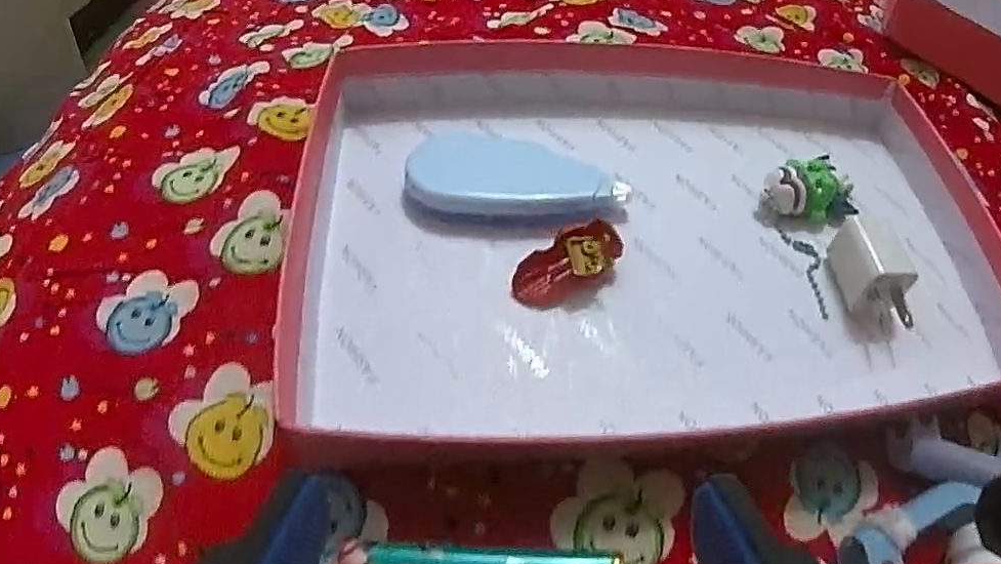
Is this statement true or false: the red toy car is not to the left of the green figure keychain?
false
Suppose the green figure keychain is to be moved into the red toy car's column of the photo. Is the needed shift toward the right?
no
